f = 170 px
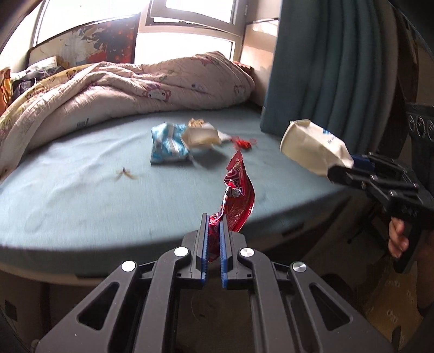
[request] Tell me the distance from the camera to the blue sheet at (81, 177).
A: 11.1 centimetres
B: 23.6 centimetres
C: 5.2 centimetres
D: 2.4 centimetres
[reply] B: 23.6 centimetres
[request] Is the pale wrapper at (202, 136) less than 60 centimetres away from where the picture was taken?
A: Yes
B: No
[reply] A: Yes
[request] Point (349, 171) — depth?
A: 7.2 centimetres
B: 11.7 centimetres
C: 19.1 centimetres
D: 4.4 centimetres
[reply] B: 11.7 centimetres
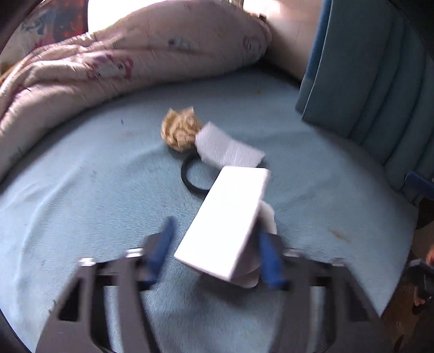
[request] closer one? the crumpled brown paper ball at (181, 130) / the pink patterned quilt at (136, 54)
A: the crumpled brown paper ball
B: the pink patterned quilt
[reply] A: the crumpled brown paper ball
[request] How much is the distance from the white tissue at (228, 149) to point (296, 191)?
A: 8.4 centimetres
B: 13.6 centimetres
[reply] A: 8.4 centimetres
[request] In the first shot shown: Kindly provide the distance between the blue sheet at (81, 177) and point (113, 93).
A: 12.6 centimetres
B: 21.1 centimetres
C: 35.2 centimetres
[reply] C: 35.2 centimetres
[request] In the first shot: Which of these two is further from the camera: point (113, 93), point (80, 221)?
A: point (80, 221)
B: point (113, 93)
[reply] B: point (113, 93)
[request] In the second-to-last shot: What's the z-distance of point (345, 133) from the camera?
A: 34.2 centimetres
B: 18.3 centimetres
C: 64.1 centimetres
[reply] A: 34.2 centimetres
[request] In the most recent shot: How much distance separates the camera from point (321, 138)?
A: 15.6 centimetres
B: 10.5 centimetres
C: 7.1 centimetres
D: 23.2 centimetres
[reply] D: 23.2 centimetres
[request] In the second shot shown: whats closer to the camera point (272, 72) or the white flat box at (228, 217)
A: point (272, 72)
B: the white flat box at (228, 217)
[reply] B: the white flat box at (228, 217)
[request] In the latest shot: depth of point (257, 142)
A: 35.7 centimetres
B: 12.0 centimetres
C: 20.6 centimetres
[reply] C: 20.6 centimetres
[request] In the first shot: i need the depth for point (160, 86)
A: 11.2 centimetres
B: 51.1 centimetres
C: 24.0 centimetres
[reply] B: 51.1 centimetres
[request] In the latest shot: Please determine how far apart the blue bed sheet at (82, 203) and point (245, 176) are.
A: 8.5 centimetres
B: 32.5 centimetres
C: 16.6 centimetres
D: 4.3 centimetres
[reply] C: 16.6 centimetres
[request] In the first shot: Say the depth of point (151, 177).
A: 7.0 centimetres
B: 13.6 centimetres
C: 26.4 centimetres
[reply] C: 26.4 centimetres
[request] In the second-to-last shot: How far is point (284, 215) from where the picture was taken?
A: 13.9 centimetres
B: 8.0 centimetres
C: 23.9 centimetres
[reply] C: 23.9 centimetres
